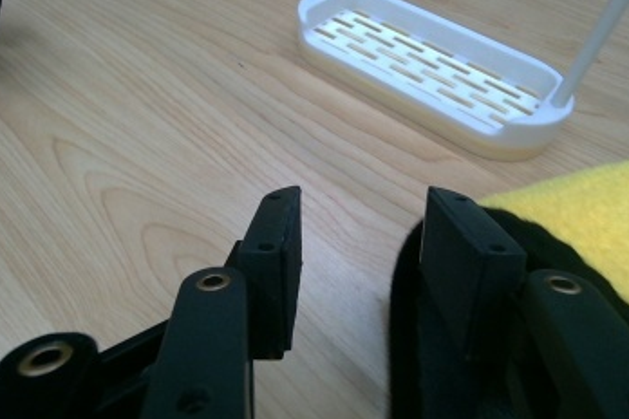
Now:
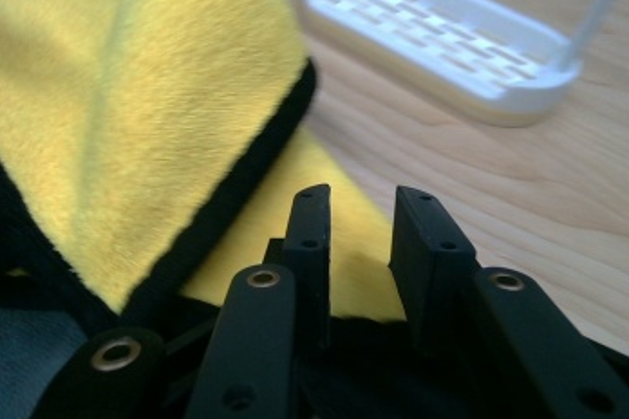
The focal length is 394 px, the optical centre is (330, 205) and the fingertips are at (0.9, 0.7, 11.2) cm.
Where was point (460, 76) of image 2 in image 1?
[458, 112]
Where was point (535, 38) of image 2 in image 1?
[530, 72]
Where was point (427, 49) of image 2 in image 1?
[424, 84]
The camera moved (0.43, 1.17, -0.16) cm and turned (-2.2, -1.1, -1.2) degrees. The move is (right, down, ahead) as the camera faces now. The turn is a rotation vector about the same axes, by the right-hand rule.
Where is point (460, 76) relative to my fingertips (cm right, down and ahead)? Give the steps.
In image 1: (458, 112)
Lens distortion: small
Without the rotation = (458, 112) rotated by (2.2, 1.1, 1.2) degrees = (470, 98)
Parallax in y = 98 - 76 = 22 px
Pixels from centre = 98 - 205 = -107 px
Depth = (focal length * move down - pixels from centre * move ahead) / parallax = (394 * 1.17 - (-107) * (-0.16)) / 22 = (460.98 - 17.12) / 22 = 443.86 / 22 = 20.2 cm
Right of the camera = (x - centre x) * depth / focal length = (460 - 330) * 20.2 / 394 = 6.7 cm
Down from the camera = (y - centre y) * depth / focal length = (76 - 205) * 20.2 / 394 = -6.6 cm
From the fingertips = (right, down, depth) - fingertips = (6.7, -6.6, 20.2) - (0.9, 0.7, 11.2) = (5.8, -7.3, 9.0) cm
Between the fingers? no
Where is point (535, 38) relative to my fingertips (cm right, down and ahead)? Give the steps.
In image 1: (530, 72)
Lens distortion: small
Without the rotation = (530, 72) rotated by (2.2, 1.1, 1.2) degrees = (545, 58)
Parallax in y = 58 - 38 = 20 px
Pixels from centre = 58 - 205 = -147 px
Depth = (focal length * move down - pixels from centre * move ahead) / parallax = (394 * 1.17 - (-147) * (-0.16)) / 20 = (460.98 - 23.52) / 20 = 437.46 / 20 = 21.9 cm
Right of the camera ~ 11.5 cm
Down from the camera ~ -9.4 cm
From the fingertips = (right, down, depth) - fingertips = (11.5, -9.4, 21.9) - (0.9, 0.7, 11.2) = (10.6, -10.1, 10.7) cm
Between the fingers? no
